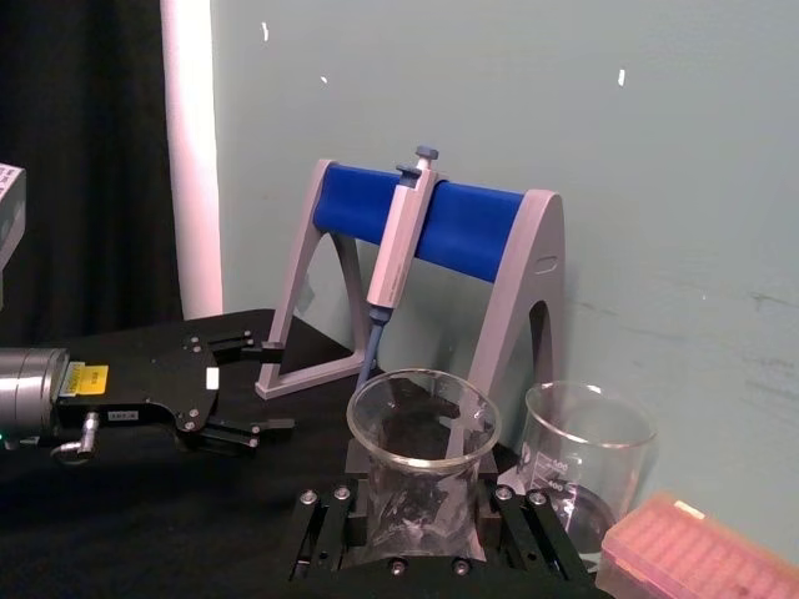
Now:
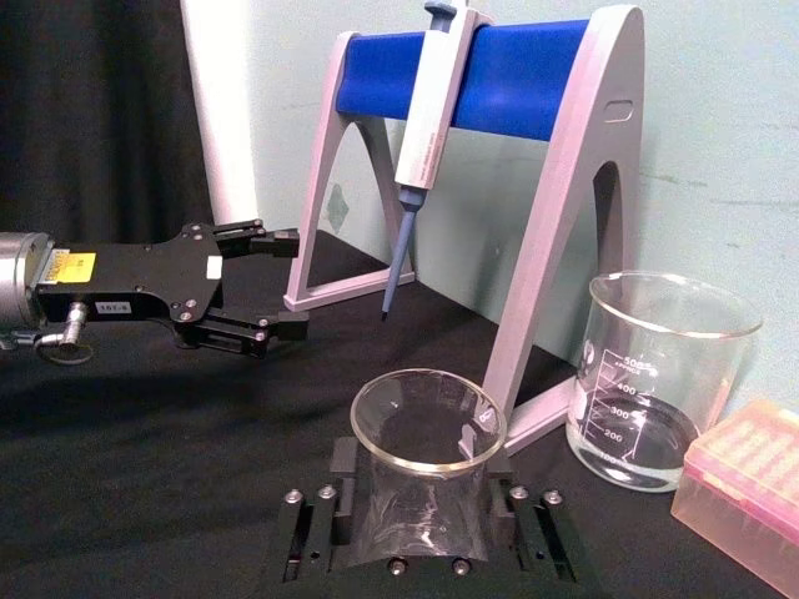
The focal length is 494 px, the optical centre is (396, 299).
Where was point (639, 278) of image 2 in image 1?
[567, 386]
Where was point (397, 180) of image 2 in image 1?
[368, 298]
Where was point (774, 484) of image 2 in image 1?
[668, 567]
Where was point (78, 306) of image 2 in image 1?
[92, 415]
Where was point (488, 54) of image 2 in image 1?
[446, 205]
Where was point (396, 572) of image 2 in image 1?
on the gripper
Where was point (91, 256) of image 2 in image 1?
[104, 368]
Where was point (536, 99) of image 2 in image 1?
[483, 246]
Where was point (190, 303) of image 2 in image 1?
[193, 413]
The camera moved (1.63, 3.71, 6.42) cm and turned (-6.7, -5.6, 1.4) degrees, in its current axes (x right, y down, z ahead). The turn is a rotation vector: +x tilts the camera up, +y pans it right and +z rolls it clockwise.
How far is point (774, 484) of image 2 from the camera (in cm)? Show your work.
In image 1: (668, 567)
Lens distortion: small
With the camera's turn undone = (668, 567) rotated by (6.7, 5.6, -1.4) degrees = (723, 503)
Shift in x = 723 - 774 = -51 px
Pixels from centre = 723 - 396 = 327 px
Depth = (focal length * move right - pixels from centre * move ahead) / shift = (494 * 1.63 - 327 * 6.42) / (-51) = (805.22 - 2099.34) / (-51) = -1294.12 / (-51) = 25.4 cm
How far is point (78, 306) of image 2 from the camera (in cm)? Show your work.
In image 1: (92, 415)
Lens distortion: small
With the camera's turn undone = (92, 415) rotated by (6.7, 5.6, -1.4) degrees = (162, 357)
Shift in x = 162 - 78 = 84 px
Pixels from centre = 162 - 396 = -234 px
Depth = (focal length * move right - pixels from centre * move ahead) / shift = (494 * 1.63 - (-234) * 6.42) / 84 = (805.22 - (-1502.28)) / 84 = 2307.5 / 84 = 27.5 cm
